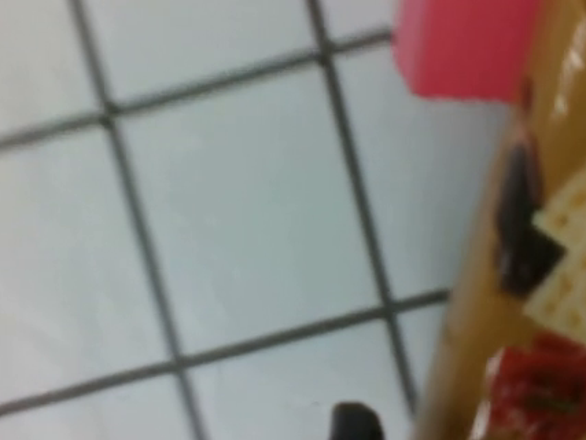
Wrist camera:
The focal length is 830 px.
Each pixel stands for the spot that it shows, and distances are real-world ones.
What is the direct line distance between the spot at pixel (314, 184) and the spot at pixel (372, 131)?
1.5 centimetres
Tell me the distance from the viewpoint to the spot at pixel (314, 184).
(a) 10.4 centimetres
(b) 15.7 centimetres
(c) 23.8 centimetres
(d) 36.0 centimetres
(b) 15.7 centimetres
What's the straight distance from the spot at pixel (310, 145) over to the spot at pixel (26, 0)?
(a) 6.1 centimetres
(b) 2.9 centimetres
(a) 6.1 centimetres
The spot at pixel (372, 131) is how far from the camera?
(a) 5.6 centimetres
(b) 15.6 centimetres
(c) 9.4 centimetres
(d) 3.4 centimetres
(b) 15.6 centimetres
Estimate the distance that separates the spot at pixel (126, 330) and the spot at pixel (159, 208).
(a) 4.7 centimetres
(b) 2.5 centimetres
(b) 2.5 centimetres
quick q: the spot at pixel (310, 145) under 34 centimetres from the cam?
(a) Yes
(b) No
(a) Yes
